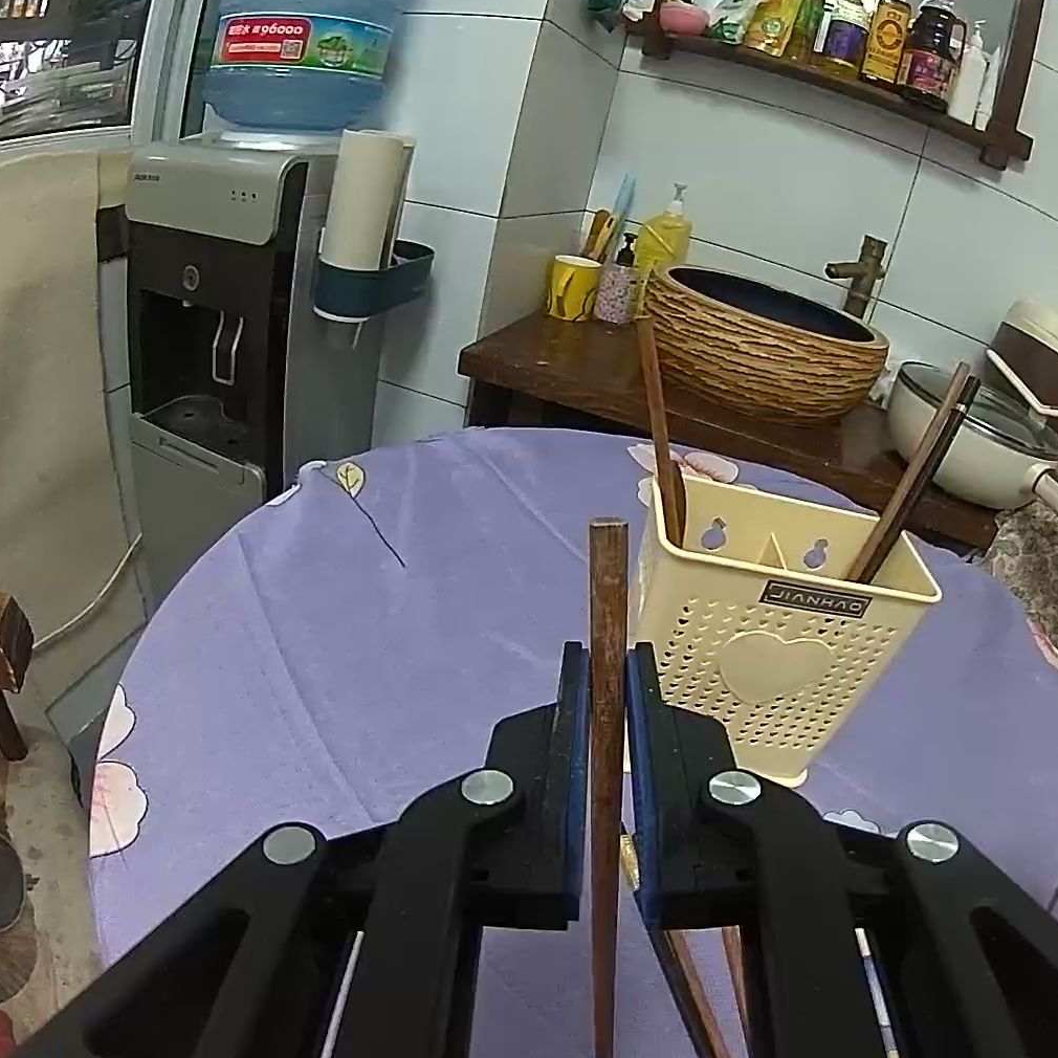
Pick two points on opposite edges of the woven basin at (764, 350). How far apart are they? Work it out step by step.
Real size ≈ 33.5 cm
Edges: (647, 309), (869, 388)
Apparent size = √((869 - 647)² + (388 - 309)²) = 236 px
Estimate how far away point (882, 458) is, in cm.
87.2
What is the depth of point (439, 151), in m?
0.81
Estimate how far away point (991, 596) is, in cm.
56.5
